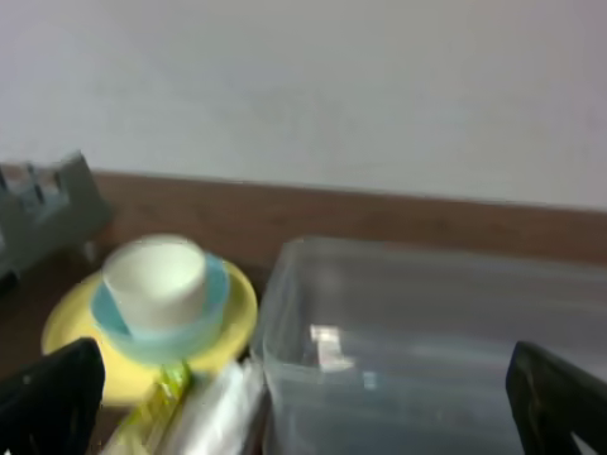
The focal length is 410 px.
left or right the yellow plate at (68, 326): left
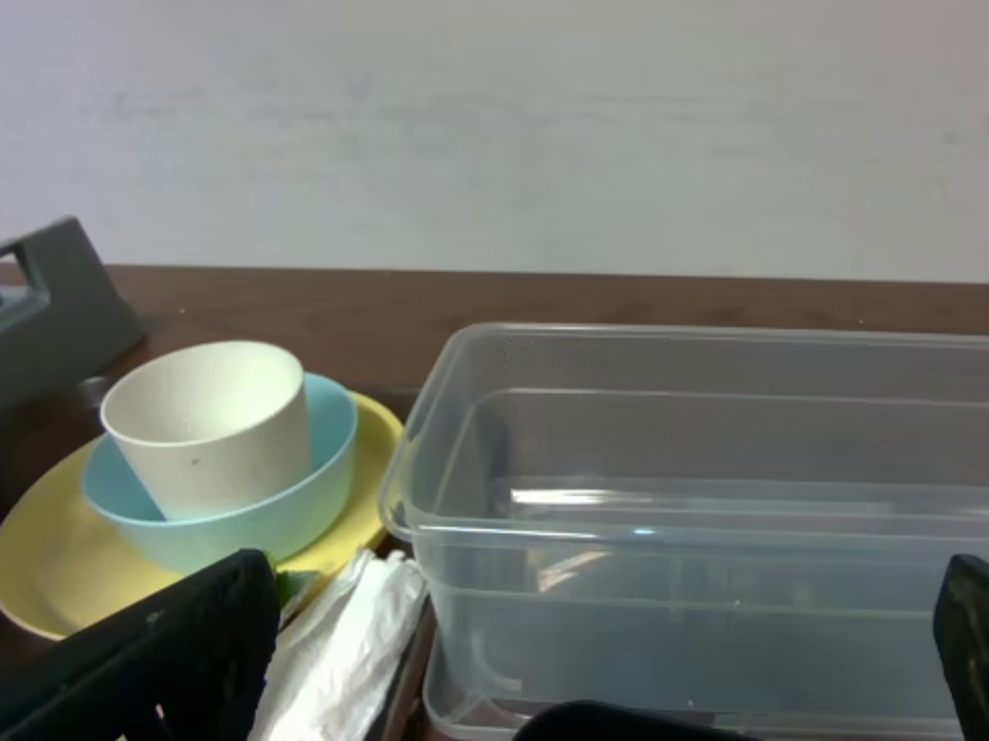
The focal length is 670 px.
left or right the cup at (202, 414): left
